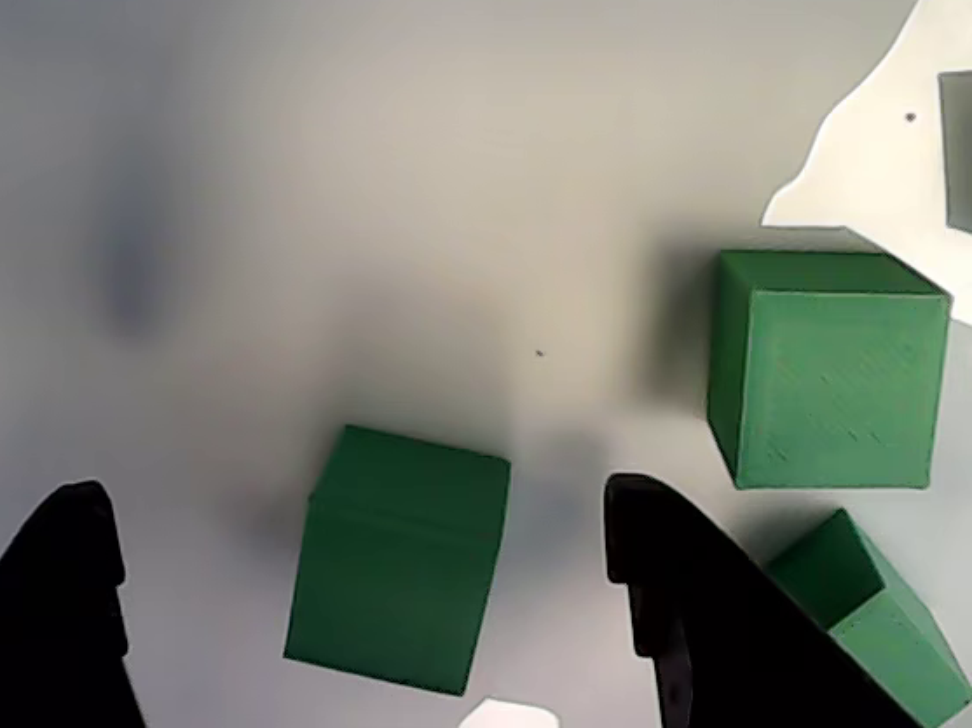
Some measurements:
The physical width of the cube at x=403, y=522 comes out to 2.0 centimeters.
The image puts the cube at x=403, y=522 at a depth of 9.7 centimeters.
